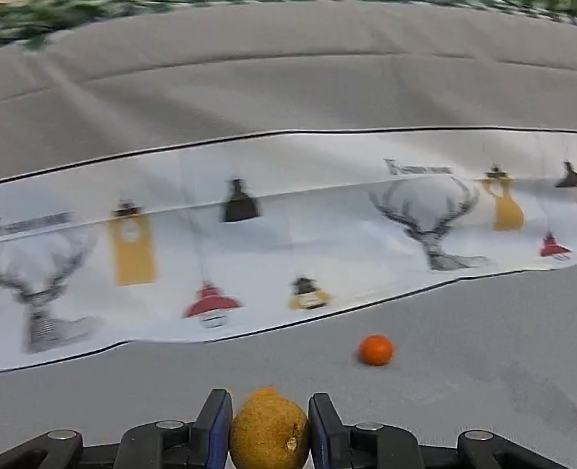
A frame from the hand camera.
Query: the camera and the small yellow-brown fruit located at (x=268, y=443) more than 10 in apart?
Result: No.
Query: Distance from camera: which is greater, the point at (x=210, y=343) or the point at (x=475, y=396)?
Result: The point at (x=210, y=343).
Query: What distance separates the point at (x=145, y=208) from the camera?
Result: 27.4 in.
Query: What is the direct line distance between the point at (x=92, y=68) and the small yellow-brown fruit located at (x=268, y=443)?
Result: 27.1 in.
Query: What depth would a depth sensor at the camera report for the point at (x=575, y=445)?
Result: 15.0 in.
